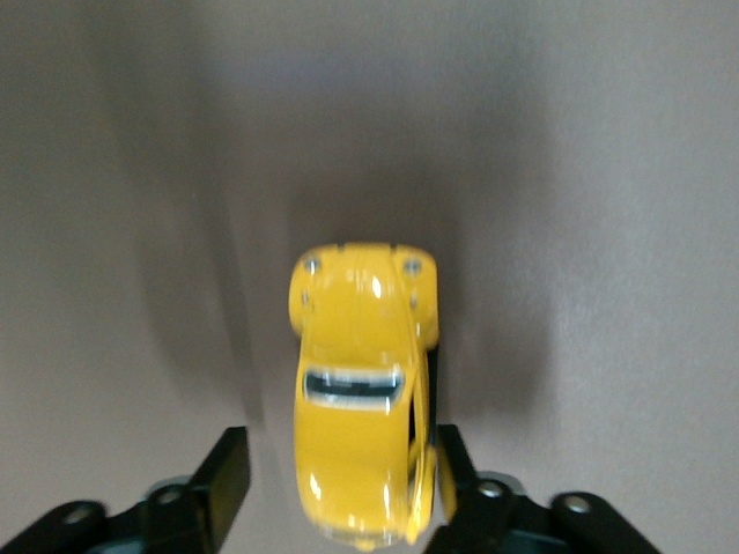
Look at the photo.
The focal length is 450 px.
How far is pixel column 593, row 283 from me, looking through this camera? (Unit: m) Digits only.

0.138

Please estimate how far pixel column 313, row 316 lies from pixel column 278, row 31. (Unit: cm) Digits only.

9.1

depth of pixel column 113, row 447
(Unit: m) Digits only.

0.186

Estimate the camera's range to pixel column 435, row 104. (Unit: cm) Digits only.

13.7

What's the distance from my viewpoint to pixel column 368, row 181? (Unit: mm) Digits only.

146

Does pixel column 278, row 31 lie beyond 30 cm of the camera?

no

